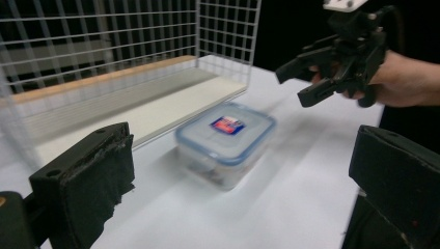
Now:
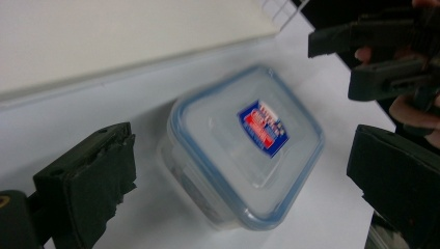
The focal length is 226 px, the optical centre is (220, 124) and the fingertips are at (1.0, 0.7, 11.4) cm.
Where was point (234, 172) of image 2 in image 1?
[211, 144]
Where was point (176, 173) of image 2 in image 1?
[191, 166]
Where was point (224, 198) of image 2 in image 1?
[208, 155]
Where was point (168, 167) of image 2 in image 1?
[187, 167]
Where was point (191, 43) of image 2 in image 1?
[187, 111]
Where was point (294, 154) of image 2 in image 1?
[251, 131]
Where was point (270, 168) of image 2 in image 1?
[234, 139]
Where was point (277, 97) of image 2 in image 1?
[236, 112]
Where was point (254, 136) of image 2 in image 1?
[222, 130]
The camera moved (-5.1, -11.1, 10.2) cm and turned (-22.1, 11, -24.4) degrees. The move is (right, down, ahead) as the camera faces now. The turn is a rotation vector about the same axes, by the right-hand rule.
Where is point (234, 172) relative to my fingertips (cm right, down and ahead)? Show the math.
Match in image 1: (211, 144)
Lens distortion: small
Without the rotation = (211, 144) rotated by (22.1, -11, 24.4) degrees = (177, 41)
Disparity in y = 41 - 172 = -131 px
Pixels from centre = 41 - 124 = -83 px
Depth = (focal length · move down - pixels from centre · move ahead) / disparity = (226 · (-11.1) - (-83) · 10.2) / (-131) = (-2508.6 - (-846.6)) / (-131) = -1662 / (-131) = 12.7 cm
Right of the camera = (x - centre x) · depth / focal length = (234 - 220) · 12.7 / 226 = 0.8 cm
Down from the camera = (y - centre y) · depth / focal length = (172 - 124) · 12.7 / 226 = 2.7 cm
From the fingertips = (right, down, depth) - fingertips = (0.8, 2.7, 12.7) - (1.0, 0.7, 11.4) = (-0.2, 2.0, 1.3) cm
Between the fingers? no
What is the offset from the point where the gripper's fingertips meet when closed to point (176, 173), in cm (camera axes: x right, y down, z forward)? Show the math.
Match in image 1: (191, 166)
Lens distortion: small
Without the rotation = (191, 166) rotated by (22.1, -11, 24.4) degrees = (148, 53)
Disparity in y = 53 - 173 = -120 px
Pixels from centre = 53 - 124 = -71 px
Depth = (focal length · move down - pixels from centre · move ahead) / disparity = (226 · (-11.1) - (-71) · 10.2) / (-120) = (-2508.6 - (-724.2)) / (-120) = -1784.4 / (-120) = 14.9 cm
Right of the camera = (x - centre x) · depth / focal length = (176 - 220) · 14.9 / 226 = -2.9 cm
Down from the camera = (y - centre y) · depth / focal length = (173 - 124) · 14.9 / 226 = 3.2 cm
From the fingertips = (right, down, depth) - fingertips = (-2.9, 3.2, 14.9) - (1.0, 0.7, 11.4) = (-3.9, 2.5, 3.5) cm
Between the fingers? no
